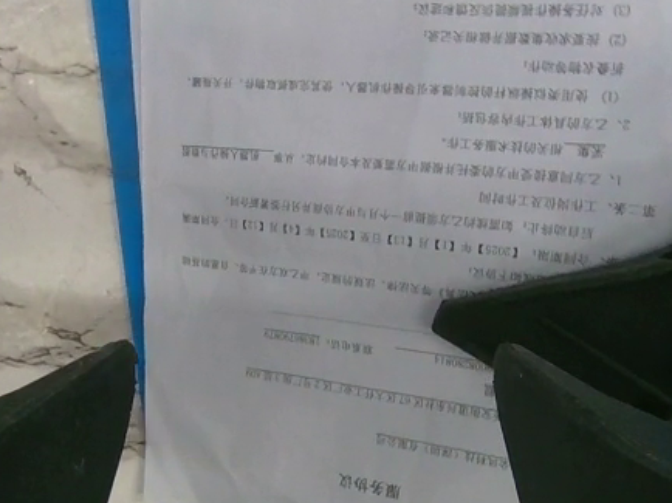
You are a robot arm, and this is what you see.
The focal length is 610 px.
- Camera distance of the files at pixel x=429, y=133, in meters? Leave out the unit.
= 0.216
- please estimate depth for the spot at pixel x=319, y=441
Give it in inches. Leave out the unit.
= 9.6
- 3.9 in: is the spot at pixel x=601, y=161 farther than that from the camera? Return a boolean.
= True
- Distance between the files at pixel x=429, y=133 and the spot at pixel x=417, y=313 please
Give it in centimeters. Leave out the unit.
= 6.6
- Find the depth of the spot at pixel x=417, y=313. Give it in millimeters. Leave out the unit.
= 229
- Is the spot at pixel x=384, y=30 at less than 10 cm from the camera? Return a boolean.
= False
